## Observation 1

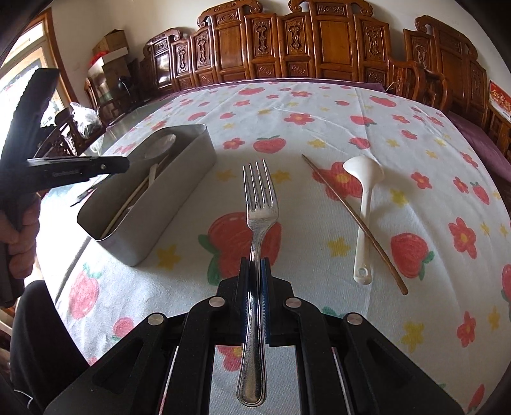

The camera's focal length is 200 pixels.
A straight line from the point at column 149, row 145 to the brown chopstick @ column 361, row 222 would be 32.7cm long.
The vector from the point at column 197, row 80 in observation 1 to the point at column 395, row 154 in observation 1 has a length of 155.7cm.
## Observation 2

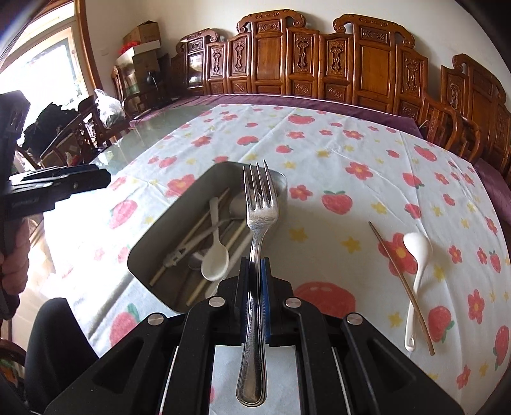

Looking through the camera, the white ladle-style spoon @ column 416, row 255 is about 18.2cm away.
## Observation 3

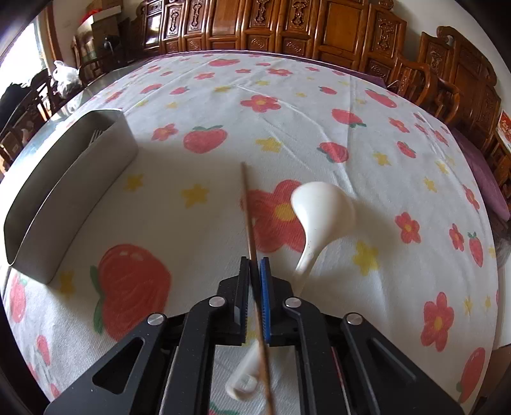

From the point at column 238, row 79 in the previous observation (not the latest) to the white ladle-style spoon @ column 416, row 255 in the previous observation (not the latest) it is 153.4cm.
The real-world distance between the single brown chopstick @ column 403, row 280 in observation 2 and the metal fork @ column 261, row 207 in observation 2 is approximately 20.2cm.
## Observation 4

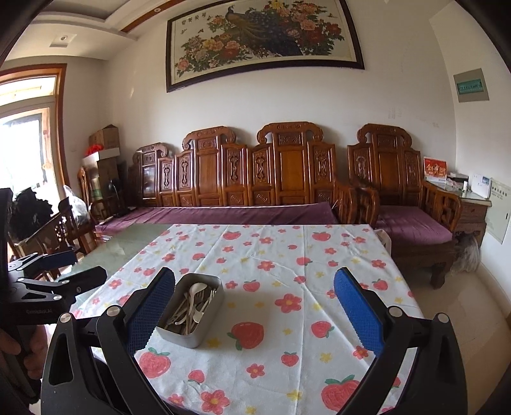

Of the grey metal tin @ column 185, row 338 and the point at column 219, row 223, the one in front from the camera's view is the grey metal tin @ column 185, row 338.
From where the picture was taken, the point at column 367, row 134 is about 128.6cm away.
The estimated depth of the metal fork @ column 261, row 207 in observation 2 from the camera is 15.4cm.
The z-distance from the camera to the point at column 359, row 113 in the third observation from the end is 82.2cm.
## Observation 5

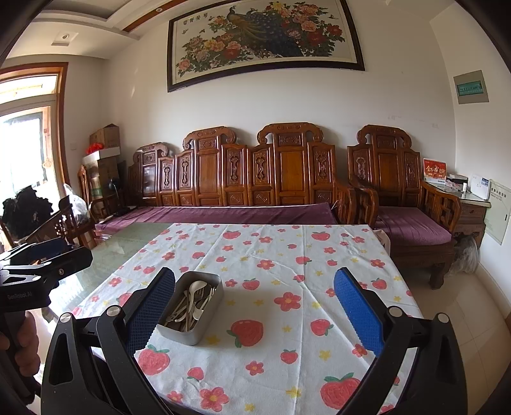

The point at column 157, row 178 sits 180.0cm from the camera.
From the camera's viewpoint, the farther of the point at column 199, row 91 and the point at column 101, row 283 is the point at column 199, row 91.
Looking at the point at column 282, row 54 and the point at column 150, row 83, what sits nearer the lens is the point at column 282, row 54.
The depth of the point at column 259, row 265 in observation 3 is 13.1cm.
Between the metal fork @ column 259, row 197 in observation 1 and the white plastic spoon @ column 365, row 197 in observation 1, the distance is 11.2cm.
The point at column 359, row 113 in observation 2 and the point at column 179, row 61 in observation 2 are 165.2cm apart.
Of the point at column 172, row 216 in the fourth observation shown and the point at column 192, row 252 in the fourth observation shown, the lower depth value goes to the point at column 192, row 252 in the fourth observation shown.
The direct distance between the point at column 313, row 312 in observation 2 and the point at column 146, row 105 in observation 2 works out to 194.7cm.
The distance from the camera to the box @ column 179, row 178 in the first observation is 21.6cm.
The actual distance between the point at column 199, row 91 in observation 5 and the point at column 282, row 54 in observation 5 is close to 81.0cm.
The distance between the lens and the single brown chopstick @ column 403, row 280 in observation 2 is 18.4cm.
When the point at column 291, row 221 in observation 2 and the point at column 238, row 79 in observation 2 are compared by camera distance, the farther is the point at column 238, row 79 in observation 2.
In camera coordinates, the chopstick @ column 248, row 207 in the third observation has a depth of 15.5cm.
